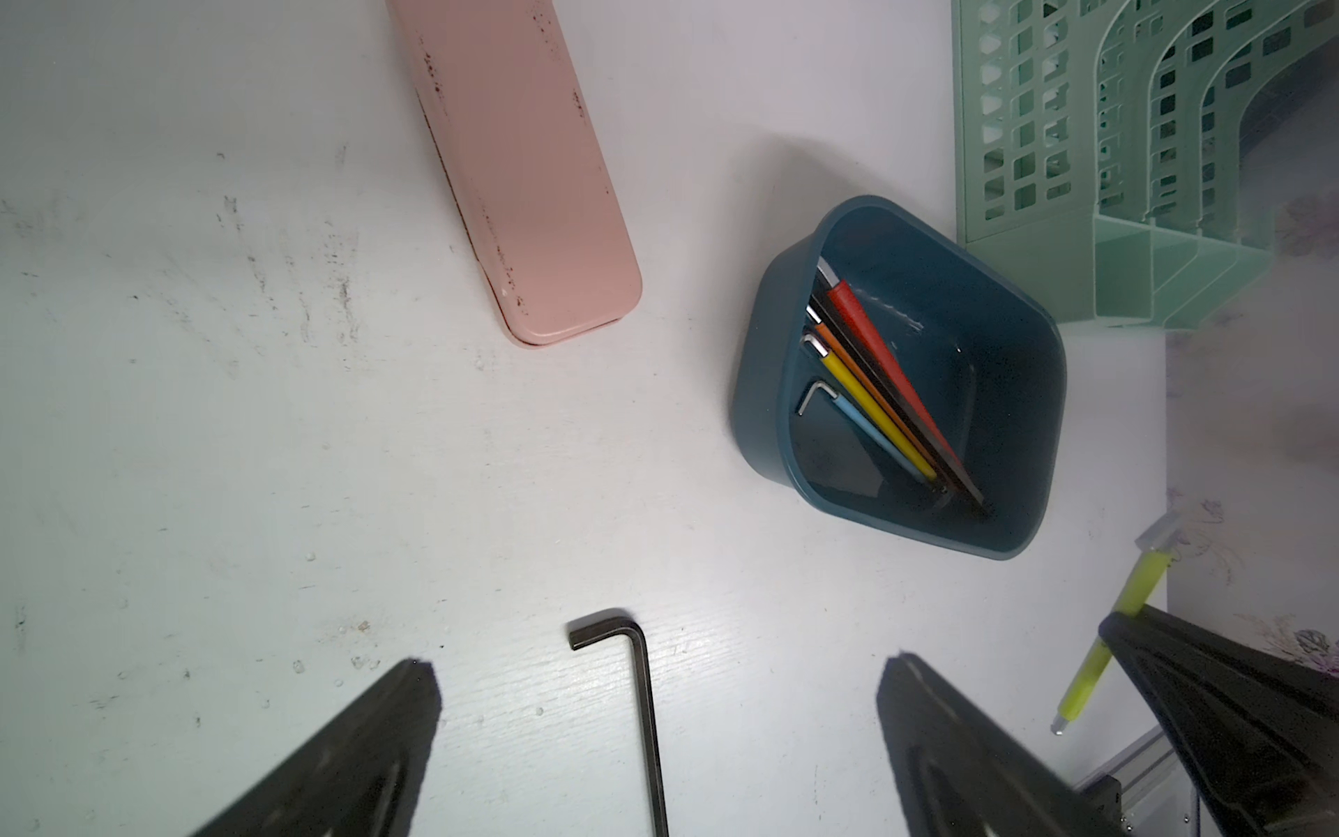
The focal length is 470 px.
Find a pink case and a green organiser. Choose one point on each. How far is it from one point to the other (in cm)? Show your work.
Pink case: pixel (490, 62), depth ≈ 20.6 cm
Green organiser: pixel (1123, 100), depth ≈ 35.0 cm
Difference in the image plane ≈ 42.7 cm
Depth difference = 35.0 − 20.6 = 14.4 cm
Total distance = √(difference in the image plane² + depth difference²) = √(42.7² + 14.4²) = 45.1 cm
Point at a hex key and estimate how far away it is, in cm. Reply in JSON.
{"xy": [611, 626], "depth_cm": 26.1}
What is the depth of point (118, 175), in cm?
17.9
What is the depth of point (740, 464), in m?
0.299
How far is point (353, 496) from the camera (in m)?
0.213
